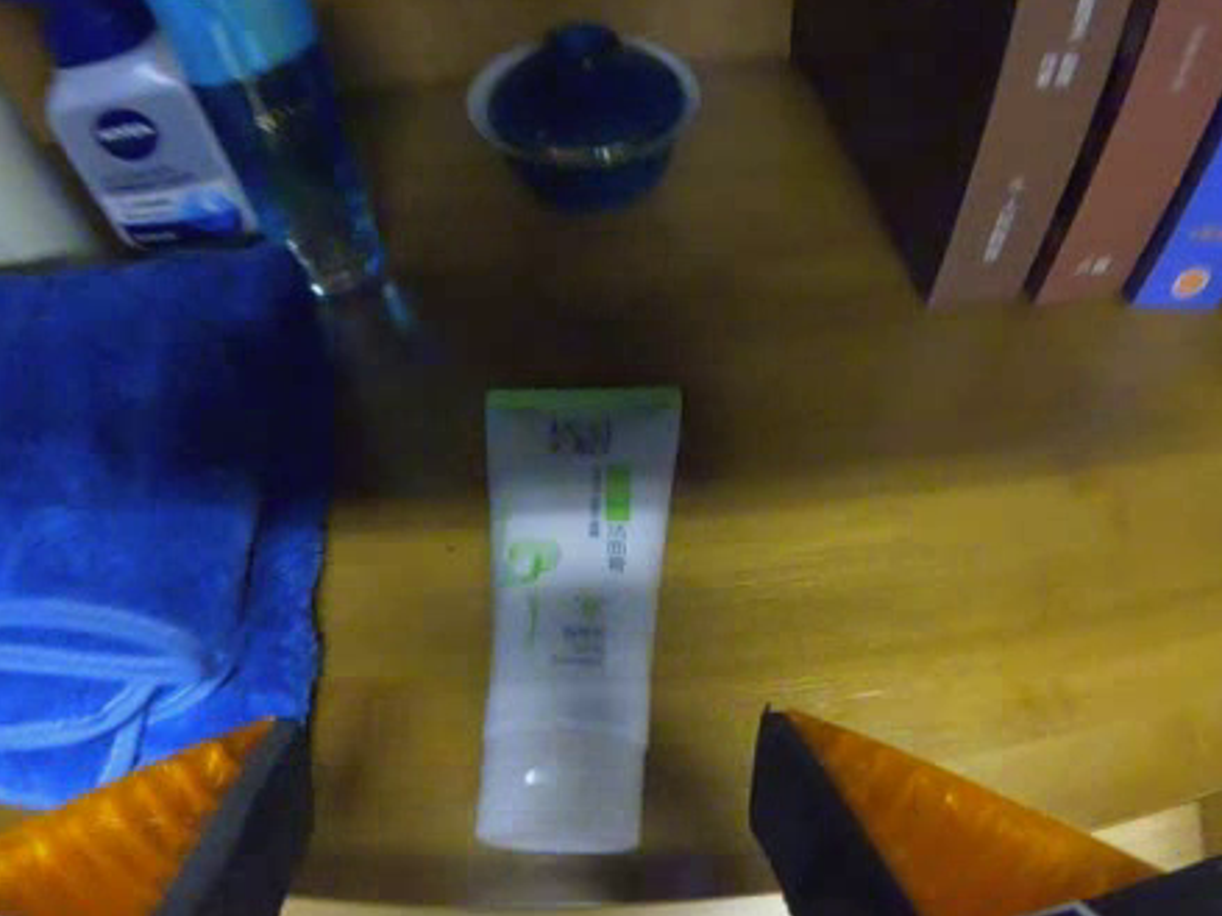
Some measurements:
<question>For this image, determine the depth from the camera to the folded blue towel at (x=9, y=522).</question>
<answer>18.8 cm.</answer>
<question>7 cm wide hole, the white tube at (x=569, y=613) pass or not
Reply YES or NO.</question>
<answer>YES.</answer>
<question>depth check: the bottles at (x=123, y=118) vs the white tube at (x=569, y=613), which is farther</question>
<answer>The bottles.</answer>
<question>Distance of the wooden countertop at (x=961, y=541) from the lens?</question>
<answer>22.6 cm.</answer>
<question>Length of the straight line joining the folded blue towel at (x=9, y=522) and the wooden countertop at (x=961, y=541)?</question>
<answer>24.3 cm.</answer>
